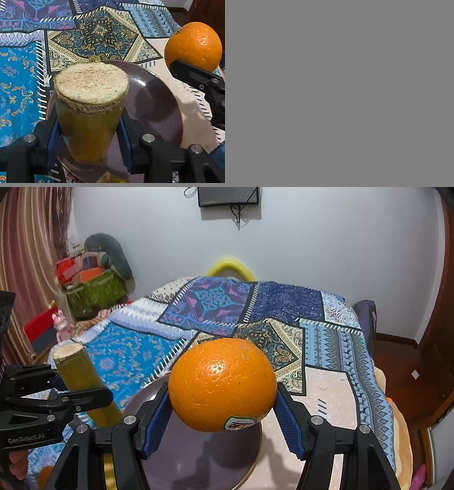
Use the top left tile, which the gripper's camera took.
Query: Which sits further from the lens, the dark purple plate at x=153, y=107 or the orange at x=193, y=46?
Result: the dark purple plate
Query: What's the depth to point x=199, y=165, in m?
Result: 0.063m
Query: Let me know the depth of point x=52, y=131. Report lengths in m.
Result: 0.086m
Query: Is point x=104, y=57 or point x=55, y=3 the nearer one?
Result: point x=104, y=57
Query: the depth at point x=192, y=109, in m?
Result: 0.281m
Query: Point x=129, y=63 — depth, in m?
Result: 0.270m
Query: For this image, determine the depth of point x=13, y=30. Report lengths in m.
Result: 0.282m
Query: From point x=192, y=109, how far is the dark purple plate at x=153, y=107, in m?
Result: 0.092m
